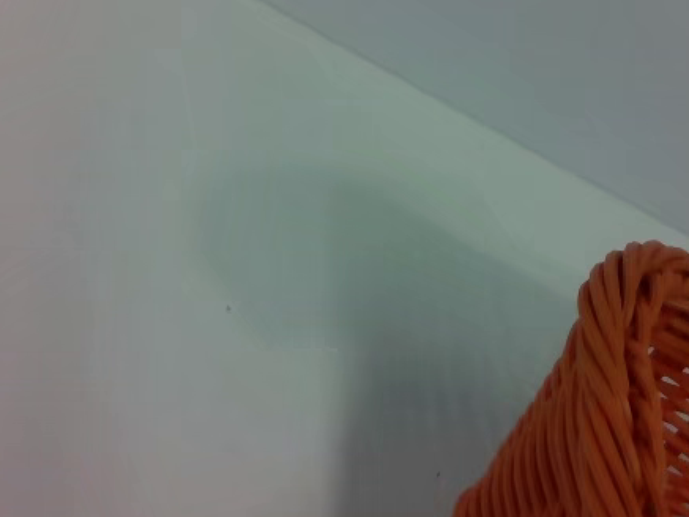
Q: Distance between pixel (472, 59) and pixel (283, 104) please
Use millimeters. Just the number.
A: 97
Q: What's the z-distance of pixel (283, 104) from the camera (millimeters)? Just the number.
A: 332
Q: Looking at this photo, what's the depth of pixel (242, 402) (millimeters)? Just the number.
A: 255
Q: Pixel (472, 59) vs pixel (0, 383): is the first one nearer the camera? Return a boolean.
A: False
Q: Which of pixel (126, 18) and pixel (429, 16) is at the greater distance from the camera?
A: pixel (429, 16)
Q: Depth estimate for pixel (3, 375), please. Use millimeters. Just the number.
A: 216
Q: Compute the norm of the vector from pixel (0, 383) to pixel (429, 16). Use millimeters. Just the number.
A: 223
